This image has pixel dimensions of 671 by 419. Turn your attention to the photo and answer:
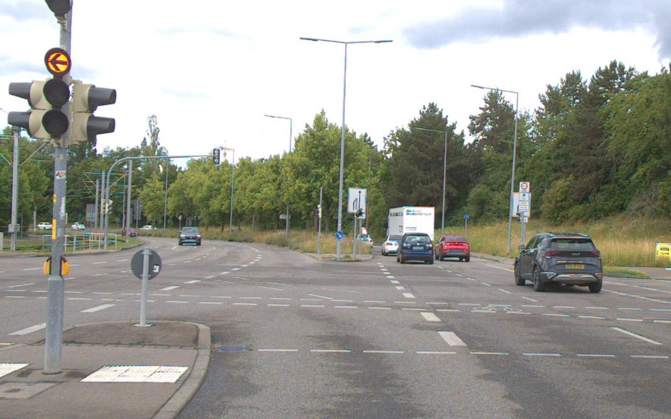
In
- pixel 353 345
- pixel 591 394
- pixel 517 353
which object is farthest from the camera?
pixel 353 345

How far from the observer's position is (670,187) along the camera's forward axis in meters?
51.0

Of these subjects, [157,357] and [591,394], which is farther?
[157,357]

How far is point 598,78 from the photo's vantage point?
69518 millimetres

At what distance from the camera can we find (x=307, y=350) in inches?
396

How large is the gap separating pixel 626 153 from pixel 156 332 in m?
58.5

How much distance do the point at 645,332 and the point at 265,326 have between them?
602 centimetres

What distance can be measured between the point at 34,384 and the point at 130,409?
1656 mm

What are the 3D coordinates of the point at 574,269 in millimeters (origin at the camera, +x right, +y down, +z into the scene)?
(6512, 1557, 21242)

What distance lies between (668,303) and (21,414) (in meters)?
15.8

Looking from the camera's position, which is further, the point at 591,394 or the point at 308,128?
the point at 308,128

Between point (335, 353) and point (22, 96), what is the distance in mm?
4528

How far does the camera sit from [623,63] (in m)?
69.8

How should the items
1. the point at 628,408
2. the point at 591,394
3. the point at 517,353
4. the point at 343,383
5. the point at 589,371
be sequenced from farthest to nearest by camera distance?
the point at 517,353 → the point at 589,371 → the point at 343,383 → the point at 591,394 → the point at 628,408

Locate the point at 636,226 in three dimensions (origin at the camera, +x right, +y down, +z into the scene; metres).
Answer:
(22.39, 1.19, 57.89)

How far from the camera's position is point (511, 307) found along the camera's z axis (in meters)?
16.6

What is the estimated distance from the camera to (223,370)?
8676 mm

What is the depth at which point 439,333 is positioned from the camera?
467 inches

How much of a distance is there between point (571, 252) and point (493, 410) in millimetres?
15338

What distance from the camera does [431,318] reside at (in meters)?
14.0

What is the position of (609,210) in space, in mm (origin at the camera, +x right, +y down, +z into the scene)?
(23764, 90, 67588)

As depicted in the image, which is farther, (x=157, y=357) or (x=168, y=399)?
(x=157, y=357)

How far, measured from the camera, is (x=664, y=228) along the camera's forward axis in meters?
54.2
